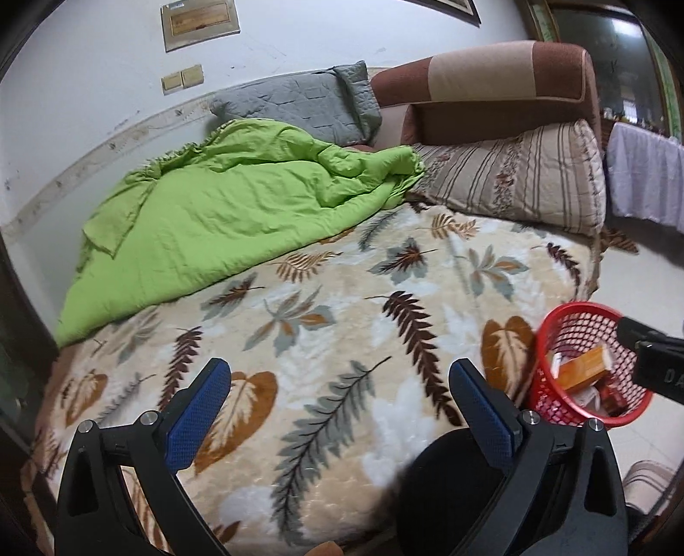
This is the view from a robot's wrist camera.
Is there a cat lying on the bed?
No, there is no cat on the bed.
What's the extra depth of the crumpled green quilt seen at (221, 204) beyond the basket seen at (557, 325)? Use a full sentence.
Measured from the camera, the crumpled green quilt seen at (221, 204) sits behind the basket seen at (557, 325) by 38.7cm.
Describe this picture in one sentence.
A robot gripper's view of a room shows a bed with a leaf-patterned cover, a rumpled bright green blanket and pillows, with a red plastic basket on the floor beside it.
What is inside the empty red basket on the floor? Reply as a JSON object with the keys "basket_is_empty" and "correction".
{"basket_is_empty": false, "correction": "The red basket is not empty; it holds several items, including an orange-brown box-like one."}
